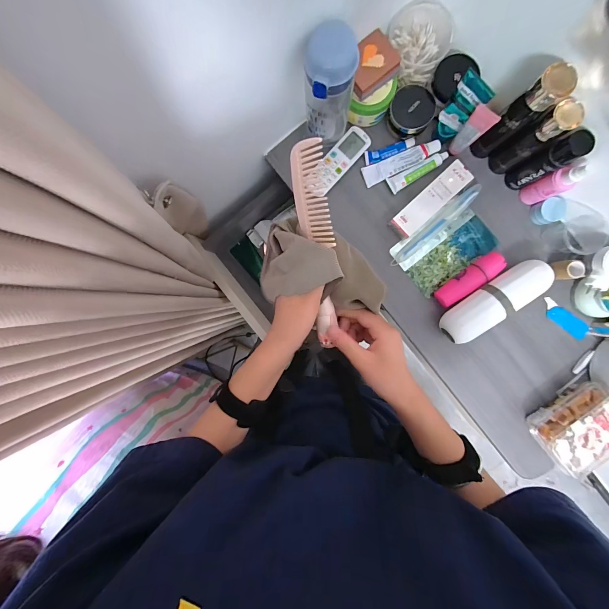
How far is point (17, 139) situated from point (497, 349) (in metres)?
0.68

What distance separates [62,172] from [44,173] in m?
0.01

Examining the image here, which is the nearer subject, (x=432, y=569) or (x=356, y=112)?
(x=432, y=569)

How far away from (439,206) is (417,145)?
0.393 feet

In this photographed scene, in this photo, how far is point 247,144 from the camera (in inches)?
20.59

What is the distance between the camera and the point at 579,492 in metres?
1.35

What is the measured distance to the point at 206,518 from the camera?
0.730 feet

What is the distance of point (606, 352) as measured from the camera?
0.53 meters

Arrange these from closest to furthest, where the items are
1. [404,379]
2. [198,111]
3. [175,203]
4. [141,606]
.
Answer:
[141,606]
[404,379]
[198,111]
[175,203]

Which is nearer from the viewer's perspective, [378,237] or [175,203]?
[175,203]

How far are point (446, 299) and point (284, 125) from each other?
1.433ft

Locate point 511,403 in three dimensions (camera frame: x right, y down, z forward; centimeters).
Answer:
(40.2, 19.3, 56.8)

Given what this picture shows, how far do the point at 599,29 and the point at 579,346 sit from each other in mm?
492

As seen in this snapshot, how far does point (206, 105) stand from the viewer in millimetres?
408

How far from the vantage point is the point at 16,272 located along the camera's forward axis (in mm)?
166

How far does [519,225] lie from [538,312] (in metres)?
0.17

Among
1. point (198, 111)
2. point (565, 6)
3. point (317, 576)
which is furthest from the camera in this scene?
point (565, 6)

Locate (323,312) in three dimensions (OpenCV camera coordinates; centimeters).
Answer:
(2.2, 1.0, 33.1)

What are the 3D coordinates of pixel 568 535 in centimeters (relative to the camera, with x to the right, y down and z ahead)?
(21.6, 18.9, 23.9)

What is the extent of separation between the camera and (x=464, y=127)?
482 millimetres

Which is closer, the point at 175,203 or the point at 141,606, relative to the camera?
the point at 141,606

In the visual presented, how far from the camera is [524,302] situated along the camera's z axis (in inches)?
20.00

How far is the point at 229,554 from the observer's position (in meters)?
0.21
